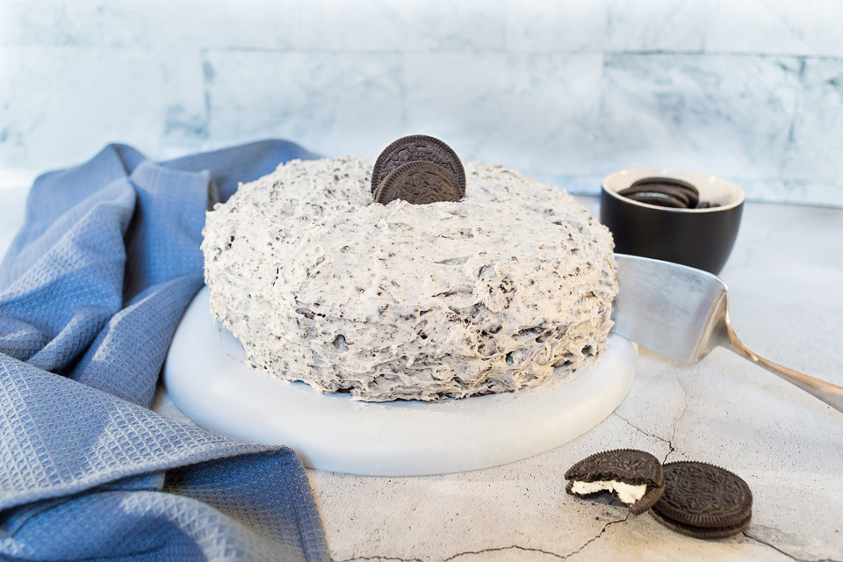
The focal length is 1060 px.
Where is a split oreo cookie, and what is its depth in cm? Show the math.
Pixel: (619, 478)
Endpoints: (565, 473), (664, 481)
Span in the image = sqrt((664 - 565)^2 + (481 - 473)^2) = 99 px
Actual span: about 4.4 cm
Distance from the camera = focal length * actual span / span in the image = 1060 * 4.4 / 99 = 47.1 cm
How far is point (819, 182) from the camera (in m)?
0.851
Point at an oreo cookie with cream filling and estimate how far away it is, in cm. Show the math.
Pixel: (703, 500)
Endpoints: (664, 493), (752, 510)
Span in the image = sqrt((752 - 664)^2 + (510 - 493)^2) = 90 px
Actual span: about 3.9 cm
Distance from the camera = focal length * actual span / span in the image = 1060 * 3.9 / 90 = 45.9 cm
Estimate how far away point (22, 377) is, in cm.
49.6
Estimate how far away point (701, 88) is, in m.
0.830
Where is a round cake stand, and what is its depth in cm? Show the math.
Pixel: (382, 424)
Endpoints: (168, 392), (614, 410)
Span in the image = sqrt((614 - 168)^2 + (410 - 392)^2) = 446 px
Actual span: about 21.5 cm
Distance from the camera = focal length * actual span / span in the image = 1060 * 21.5 / 446 = 51.1 cm
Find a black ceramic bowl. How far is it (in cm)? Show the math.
Pixel: (673, 224)
Endpoints: (600, 205), (737, 229)
Span in the image = sqrt((737 - 600)^2 + (229 - 205)^2) = 139 px
Actual span: about 8.3 cm
Distance from the camera = focal length * actual span / span in the image = 1060 * 8.3 / 139 = 63.3 cm
